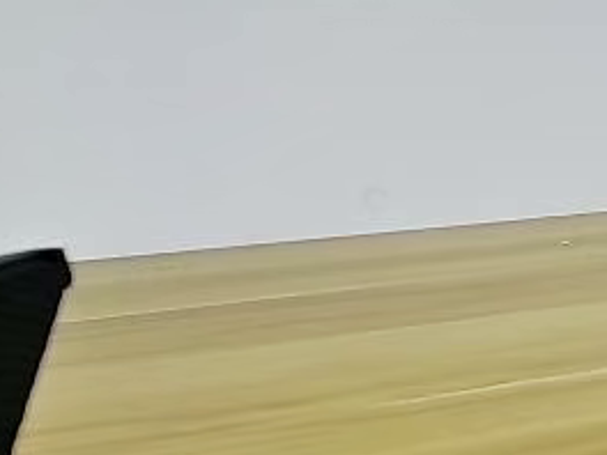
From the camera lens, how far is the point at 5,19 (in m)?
0.582

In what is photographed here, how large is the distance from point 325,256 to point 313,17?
0.706 ft

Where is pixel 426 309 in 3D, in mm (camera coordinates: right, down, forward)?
(91, 61, 507)

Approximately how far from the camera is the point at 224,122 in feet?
2.030

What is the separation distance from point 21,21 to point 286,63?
0.709 feet

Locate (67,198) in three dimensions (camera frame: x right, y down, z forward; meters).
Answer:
(-0.202, -0.025, 0.617)

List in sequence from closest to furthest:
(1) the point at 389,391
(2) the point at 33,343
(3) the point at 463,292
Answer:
(2) the point at 33,343 → (1) the point at 389,391 → (3) the point at 463,292

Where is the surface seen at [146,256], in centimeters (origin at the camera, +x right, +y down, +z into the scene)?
(-14.4, 2.7, 65.2)

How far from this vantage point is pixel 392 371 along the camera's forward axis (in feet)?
1.328

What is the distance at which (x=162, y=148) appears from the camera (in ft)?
2.013

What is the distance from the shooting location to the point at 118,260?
65.0 cm

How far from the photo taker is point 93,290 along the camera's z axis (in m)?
0.588

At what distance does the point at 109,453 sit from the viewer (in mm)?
338

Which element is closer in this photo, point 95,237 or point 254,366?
point 254,366

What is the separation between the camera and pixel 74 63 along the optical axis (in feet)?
1.946

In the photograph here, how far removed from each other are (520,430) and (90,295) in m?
0.371

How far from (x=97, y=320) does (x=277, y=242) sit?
195mm

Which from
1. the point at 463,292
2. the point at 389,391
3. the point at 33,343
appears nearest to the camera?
the point at 33,343

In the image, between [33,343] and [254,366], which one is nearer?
[33,343]

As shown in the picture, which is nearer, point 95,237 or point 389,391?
point 389,391

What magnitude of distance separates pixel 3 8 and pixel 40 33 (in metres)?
0.032

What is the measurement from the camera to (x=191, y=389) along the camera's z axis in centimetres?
39.7
